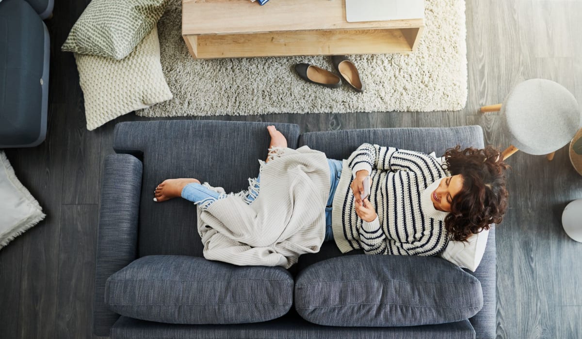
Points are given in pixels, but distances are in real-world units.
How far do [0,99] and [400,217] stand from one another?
1.80m

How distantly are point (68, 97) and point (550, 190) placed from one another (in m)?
2.61

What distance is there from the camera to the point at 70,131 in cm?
220

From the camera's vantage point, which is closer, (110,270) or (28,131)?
(110,270)

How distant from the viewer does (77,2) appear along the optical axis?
7.59ft

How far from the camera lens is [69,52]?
2.28m

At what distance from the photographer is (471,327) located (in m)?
1.37

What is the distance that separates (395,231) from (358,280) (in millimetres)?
298

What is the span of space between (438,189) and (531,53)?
4.37ft

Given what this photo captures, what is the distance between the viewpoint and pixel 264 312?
1343mm

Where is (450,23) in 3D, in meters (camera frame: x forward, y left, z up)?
(2.20, -0.87, 0.80)

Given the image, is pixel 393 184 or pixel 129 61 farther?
pixel 129 61

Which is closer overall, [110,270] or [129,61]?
[110,270]

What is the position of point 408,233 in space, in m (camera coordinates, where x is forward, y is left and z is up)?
(1.51, -0.44, -0.24)

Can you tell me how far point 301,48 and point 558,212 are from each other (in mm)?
1557

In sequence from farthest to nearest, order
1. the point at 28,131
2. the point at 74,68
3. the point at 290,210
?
the point at 74,68 → the point at 28,131 → the point at 290,210

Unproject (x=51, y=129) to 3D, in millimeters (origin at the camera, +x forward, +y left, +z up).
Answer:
(2205, 1306, 218)

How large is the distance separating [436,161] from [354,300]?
2.06 ft

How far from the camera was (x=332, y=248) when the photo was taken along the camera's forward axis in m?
1.67

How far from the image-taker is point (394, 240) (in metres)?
1.57

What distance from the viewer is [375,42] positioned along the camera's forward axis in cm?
209

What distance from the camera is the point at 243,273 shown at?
1.40m

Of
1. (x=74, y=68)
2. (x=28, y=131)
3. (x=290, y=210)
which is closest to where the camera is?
(x=290, y=210)
